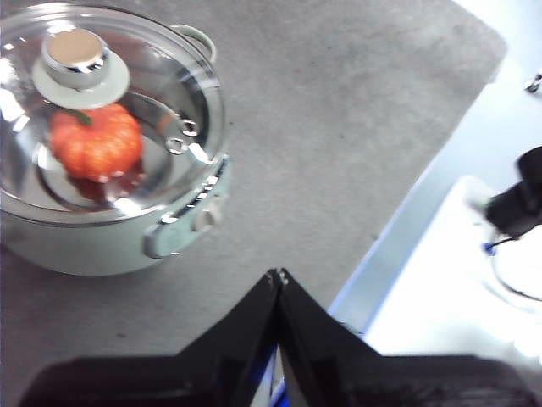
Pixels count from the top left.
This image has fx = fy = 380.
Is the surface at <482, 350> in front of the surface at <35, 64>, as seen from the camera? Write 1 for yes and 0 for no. 0
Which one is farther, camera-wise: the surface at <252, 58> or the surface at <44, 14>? surface at <252, 58>
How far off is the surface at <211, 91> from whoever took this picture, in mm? 390
